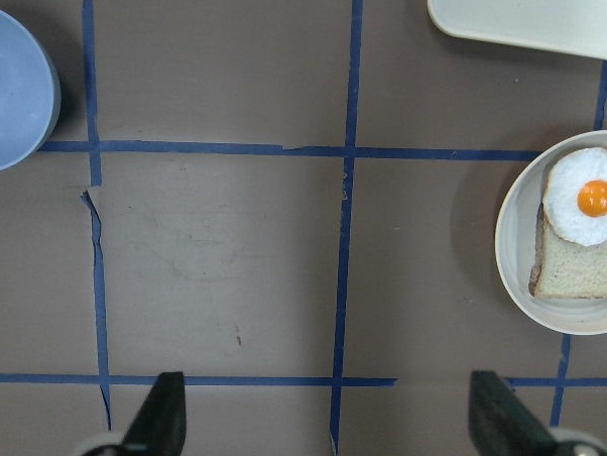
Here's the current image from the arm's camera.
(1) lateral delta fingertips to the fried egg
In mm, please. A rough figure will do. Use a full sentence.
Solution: The left/right displacement of the fried egg relative to the tool tip is 252 mm right.
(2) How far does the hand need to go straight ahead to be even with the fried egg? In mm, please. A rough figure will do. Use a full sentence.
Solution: Only counting the approach direction, the fried egg is forward of the fingertip plane by 282 mm.
